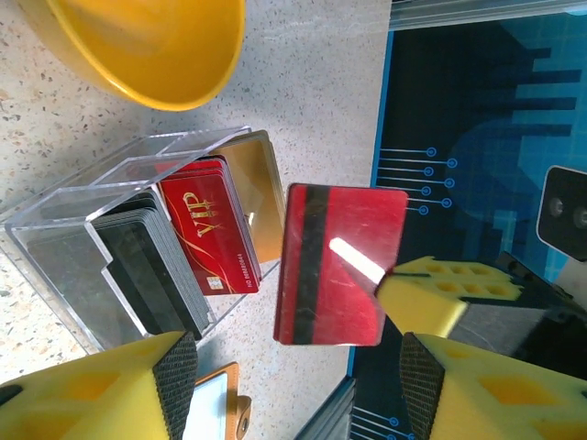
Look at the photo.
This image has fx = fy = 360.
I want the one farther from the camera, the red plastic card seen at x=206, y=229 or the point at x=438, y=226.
the point at x=438, y=226
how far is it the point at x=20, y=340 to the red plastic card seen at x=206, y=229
~10.2 centimeters
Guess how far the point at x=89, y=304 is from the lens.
~17.3 centimeters
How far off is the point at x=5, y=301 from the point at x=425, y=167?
~66.3 centimeters
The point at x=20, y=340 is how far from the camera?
~17.0 centimeters
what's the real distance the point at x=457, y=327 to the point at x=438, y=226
~55.7 centimeters
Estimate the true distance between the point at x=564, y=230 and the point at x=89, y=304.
~24.2 centimeters
